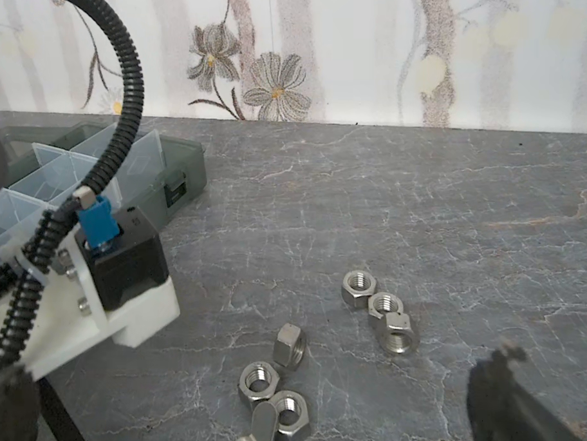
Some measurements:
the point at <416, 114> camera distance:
581 mm
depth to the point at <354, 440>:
274 mm
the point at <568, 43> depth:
502 mm
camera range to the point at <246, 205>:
463 mm
